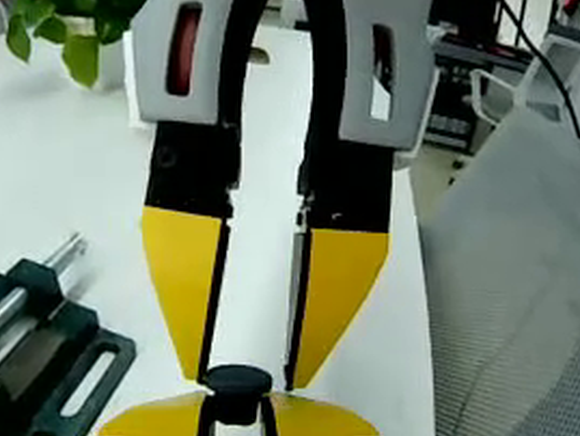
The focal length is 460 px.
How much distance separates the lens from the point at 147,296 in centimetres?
30.4

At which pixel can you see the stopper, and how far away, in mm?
[236, 387], 118 mm

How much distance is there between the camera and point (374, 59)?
117 millimetres

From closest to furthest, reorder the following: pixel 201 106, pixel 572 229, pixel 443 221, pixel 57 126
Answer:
1. pixel 201 106
2. pixel 572 229
3. pixel 443 221
4. pixel 57 126

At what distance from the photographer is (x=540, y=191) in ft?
1.070

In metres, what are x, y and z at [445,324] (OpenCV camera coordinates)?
(0.122, 0.082, 0.335)

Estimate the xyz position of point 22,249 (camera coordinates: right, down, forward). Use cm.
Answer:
(-21.0, 2.7, 31.6)

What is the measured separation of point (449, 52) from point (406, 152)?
285.9 cm

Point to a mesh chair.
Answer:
(578, 387)

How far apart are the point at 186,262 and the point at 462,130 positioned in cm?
301.7

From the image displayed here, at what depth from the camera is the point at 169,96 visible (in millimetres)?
112

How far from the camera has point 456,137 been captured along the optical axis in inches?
112.85

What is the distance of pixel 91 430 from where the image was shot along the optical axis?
0.203 meters

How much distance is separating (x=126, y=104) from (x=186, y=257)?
0.610 m

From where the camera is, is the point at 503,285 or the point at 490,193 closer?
the point at 503,285

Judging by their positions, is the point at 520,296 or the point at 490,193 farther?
the point at 490,193

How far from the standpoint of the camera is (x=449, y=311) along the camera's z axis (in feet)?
1.116

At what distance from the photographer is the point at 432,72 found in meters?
0.116

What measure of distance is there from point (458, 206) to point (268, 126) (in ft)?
1.058
